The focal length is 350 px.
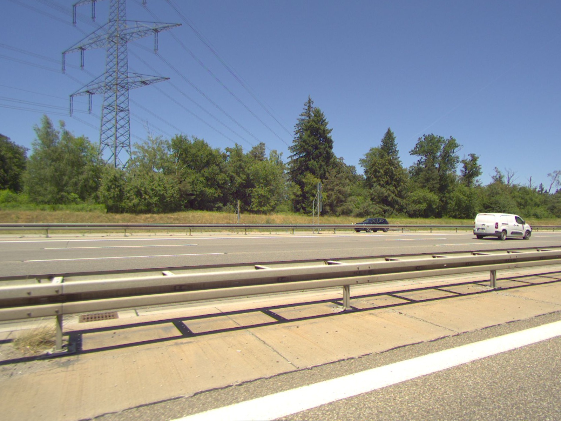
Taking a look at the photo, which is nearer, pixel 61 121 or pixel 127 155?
pixel 61 121

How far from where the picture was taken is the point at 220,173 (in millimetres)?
68116

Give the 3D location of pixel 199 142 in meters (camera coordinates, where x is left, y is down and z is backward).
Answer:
(16.00, -12.85, -68.28)

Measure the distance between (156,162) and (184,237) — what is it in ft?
150

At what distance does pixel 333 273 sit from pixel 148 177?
53.7m

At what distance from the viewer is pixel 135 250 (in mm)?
12040

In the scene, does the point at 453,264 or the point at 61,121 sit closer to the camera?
the point at 453,264

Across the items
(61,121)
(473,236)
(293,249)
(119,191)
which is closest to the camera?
(293,249)

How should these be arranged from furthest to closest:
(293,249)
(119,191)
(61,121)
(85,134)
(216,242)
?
(85,134) > (61,121) > (119,191) > (216,242) > (293,249)

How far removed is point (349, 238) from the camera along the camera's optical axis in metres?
19.4

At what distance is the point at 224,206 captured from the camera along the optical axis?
68430 mm

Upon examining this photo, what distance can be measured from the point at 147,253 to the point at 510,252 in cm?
994

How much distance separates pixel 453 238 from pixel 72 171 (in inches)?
2300

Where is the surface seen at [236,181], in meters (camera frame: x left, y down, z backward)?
(8.64, -5.31, -67.27)

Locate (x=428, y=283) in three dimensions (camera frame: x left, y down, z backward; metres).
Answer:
(-3.10, 1.48, -7.24)

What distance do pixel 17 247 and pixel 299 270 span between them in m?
12.2

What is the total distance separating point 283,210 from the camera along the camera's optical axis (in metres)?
76.7

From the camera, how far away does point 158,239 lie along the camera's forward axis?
54.9ft

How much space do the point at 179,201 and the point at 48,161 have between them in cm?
2236

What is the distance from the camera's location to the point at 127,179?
176 ft

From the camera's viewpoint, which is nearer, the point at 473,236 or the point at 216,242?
the point at 216,242

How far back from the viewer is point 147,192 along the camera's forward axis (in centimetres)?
5338

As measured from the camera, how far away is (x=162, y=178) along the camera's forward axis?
181 feet
